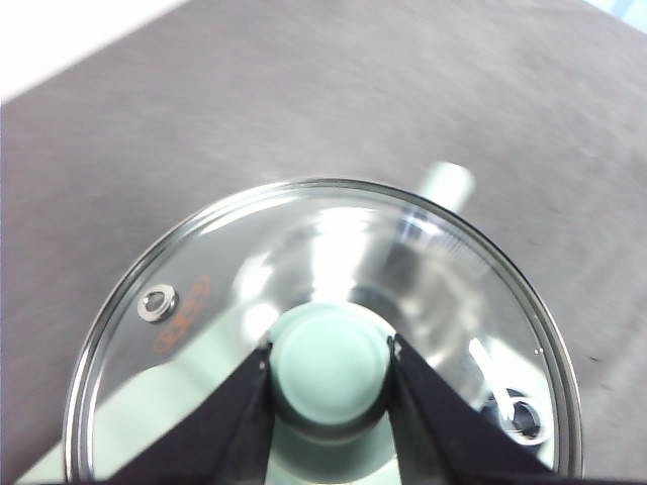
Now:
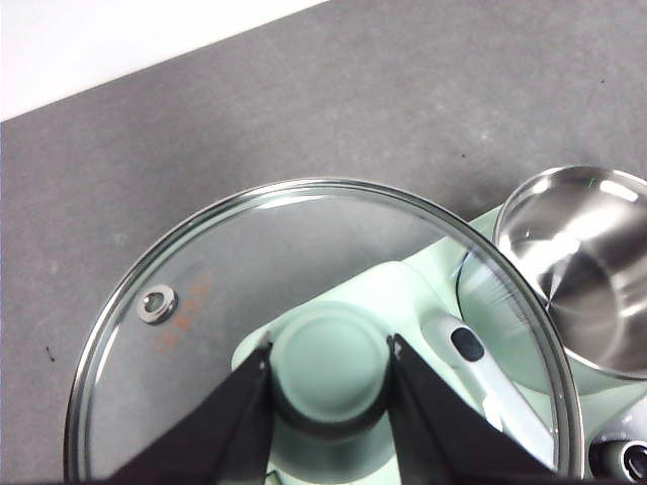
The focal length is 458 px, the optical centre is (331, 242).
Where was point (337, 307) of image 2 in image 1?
moved
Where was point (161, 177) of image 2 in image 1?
out of view
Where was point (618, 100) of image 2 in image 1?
[399, 108]
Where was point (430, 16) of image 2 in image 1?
[194, 59]
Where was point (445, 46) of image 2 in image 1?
[215, 88]
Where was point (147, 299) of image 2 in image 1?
moved
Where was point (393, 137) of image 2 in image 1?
[170, 203]
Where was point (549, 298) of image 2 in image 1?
hidden
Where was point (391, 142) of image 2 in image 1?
[169, 209]
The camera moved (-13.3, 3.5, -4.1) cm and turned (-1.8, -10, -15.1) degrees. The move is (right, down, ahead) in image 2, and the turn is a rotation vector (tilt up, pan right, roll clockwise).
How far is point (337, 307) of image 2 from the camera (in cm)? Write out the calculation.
Same point in image 1: it moved, so can't triangulate
Depth by eye ≈ 11.3 cm
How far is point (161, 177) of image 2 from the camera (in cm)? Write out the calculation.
Same point in image 1: out of view, so can't triangulate
Depth by eye ≈ 48.4 cm
